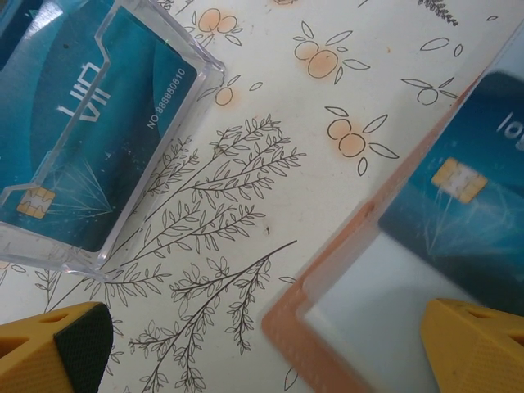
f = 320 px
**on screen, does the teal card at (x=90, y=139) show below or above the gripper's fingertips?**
above

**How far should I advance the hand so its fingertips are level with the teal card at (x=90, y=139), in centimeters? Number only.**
4.7

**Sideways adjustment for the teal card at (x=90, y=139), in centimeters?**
left 6.5

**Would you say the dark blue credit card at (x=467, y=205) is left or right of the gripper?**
right

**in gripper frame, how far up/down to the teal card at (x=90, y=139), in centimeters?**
up 4.0

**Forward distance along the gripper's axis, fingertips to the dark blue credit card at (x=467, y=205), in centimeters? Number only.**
1.6

